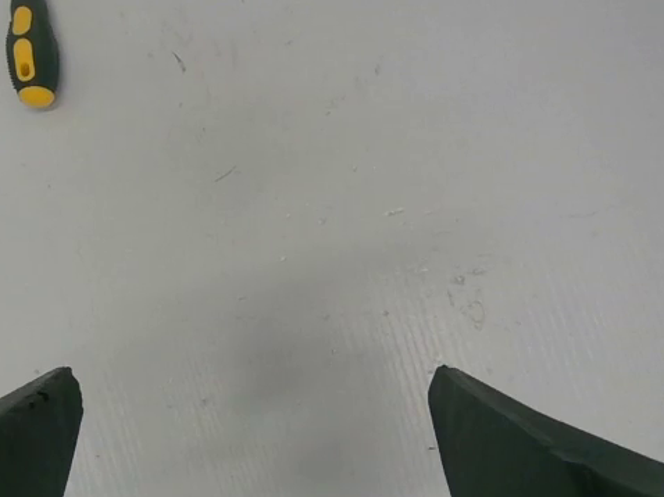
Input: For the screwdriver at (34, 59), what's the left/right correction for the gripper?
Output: Centering the tool tip on the screwdriver at (34, 59) calls for a sideways translation of 11.7 centimetres left.
